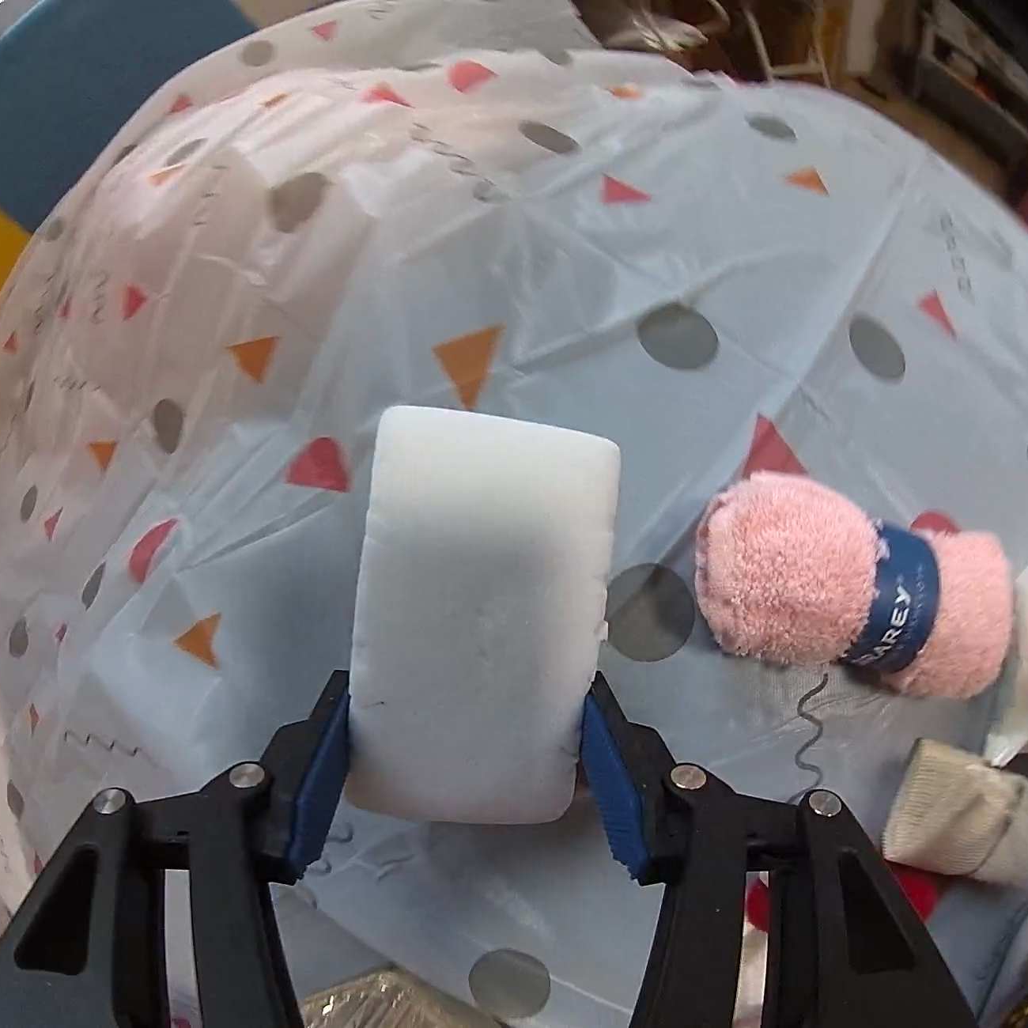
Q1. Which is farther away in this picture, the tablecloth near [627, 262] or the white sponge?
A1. tablecloth

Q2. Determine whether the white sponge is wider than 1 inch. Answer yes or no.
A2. yes

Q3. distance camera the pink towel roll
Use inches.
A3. 3.8

